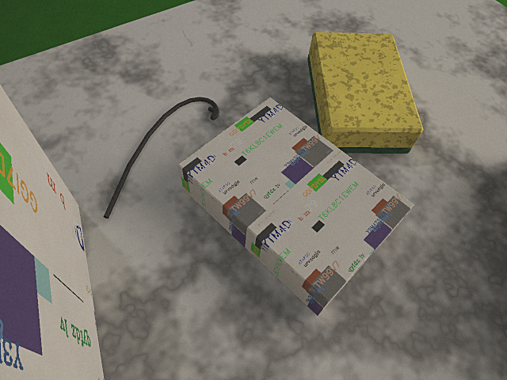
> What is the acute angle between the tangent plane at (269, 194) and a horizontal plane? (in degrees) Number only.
0
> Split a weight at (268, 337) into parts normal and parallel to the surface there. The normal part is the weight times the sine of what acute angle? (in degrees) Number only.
90
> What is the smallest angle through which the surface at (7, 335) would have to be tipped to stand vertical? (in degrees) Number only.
0
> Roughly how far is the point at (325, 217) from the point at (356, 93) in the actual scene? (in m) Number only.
0.10
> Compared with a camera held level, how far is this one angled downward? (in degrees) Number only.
59
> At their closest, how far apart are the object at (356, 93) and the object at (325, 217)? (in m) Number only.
0.01
